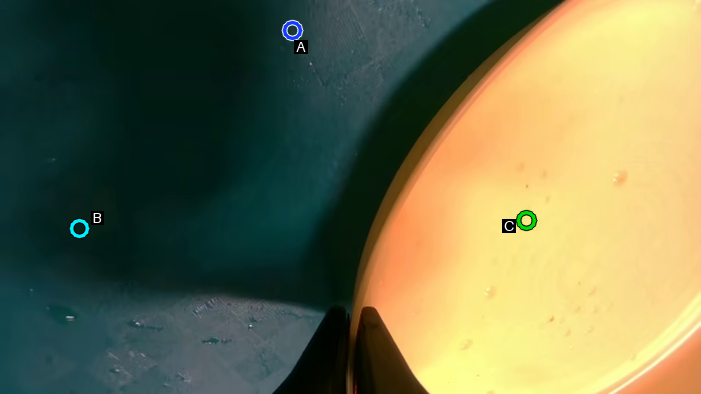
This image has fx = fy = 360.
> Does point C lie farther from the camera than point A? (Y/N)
Y.
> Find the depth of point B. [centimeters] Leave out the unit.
7.5
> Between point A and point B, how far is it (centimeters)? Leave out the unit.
6.2
